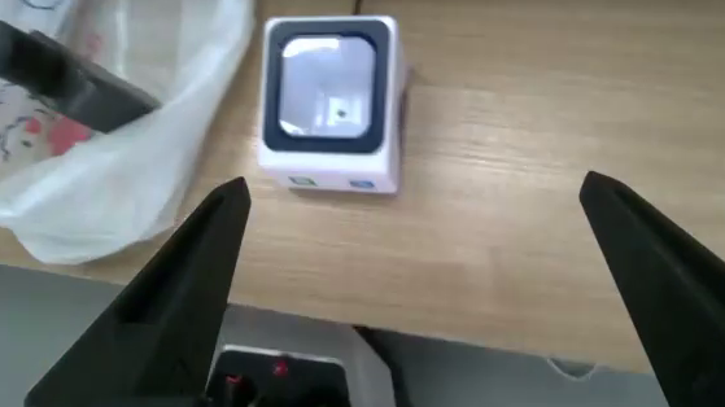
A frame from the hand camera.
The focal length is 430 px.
Q: Distance of the point at (381,218) from the lens, in millimetres? No need to be exact. Digits only.
A: 326
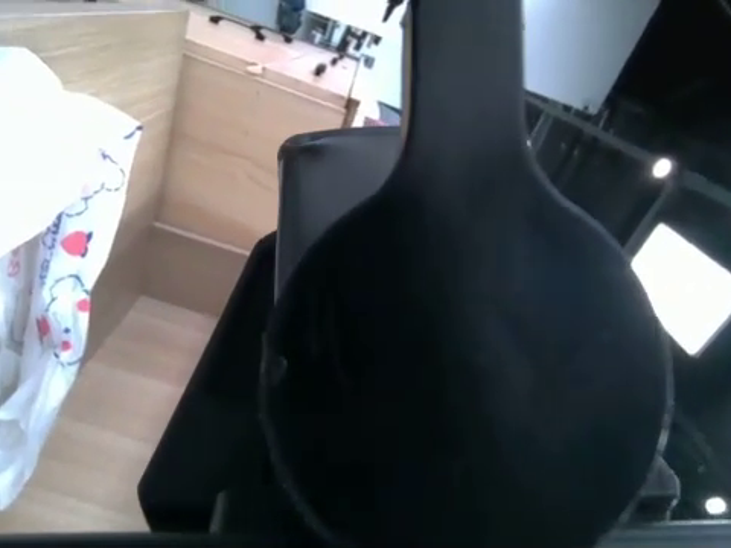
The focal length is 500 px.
Q: Distance of the point at (82,414) from the lens, in millimetres? No need to be exact. Digits only.
A: 608
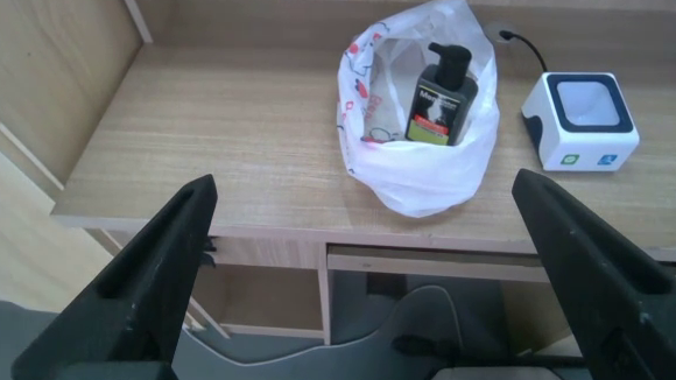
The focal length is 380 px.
Q: Distance of the point at (51,126) from the lens, in millimetres? No need to be exact. Digits only.
A: 466
